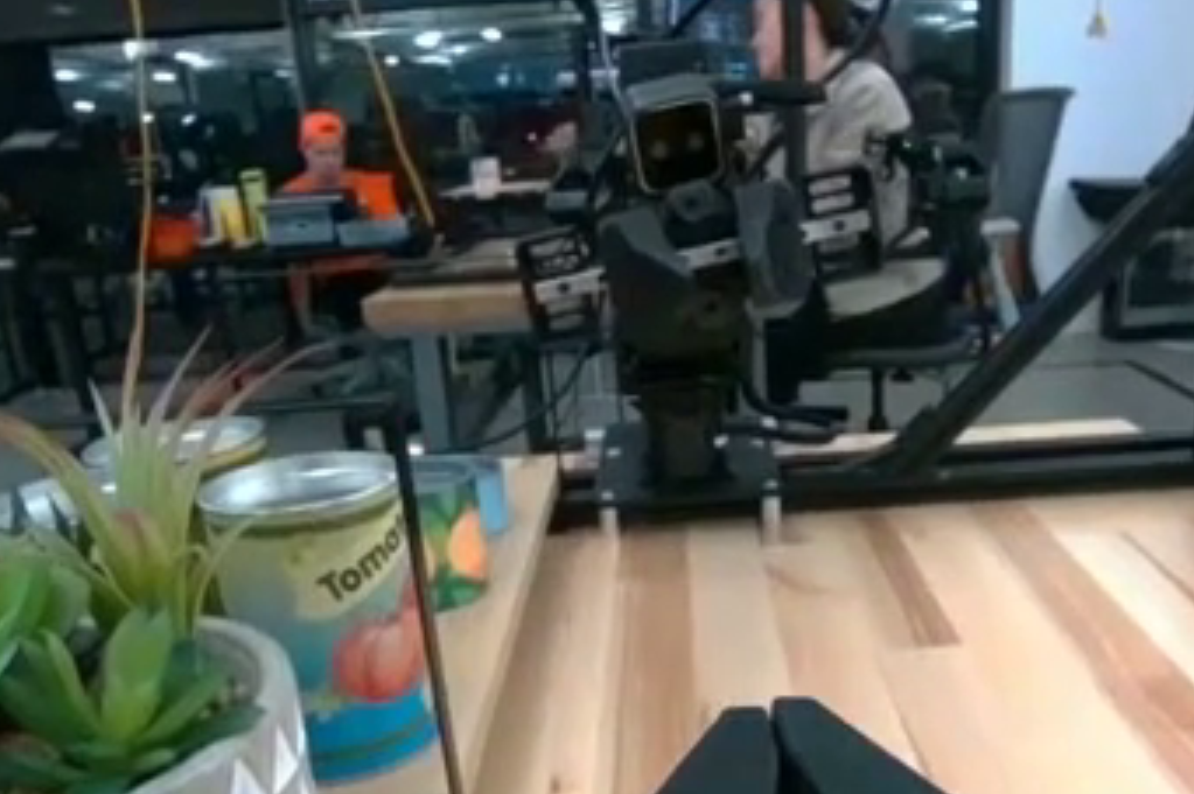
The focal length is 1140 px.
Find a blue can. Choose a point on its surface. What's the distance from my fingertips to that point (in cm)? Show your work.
Where the fingertips would meet: at (764, 753), depth ≈ 11.0 cm
Blue can: at (316, 561), depth ≈ 35.7 cm
Forward = object depth - fingertip depth = 35.7 - 11.0 = 24.7 cm
Right of the fingertips ≈ -11.8 cm
Down from the fingertips ≈ -1.7 cm
Straight-line distance = √(forward² + right² + down²) = √(24.7² + (-11.8)² + (-1.7)²) = 27.4 cm
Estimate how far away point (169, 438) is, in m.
0.291
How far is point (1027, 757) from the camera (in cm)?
45.9
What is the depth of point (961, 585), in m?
0.627
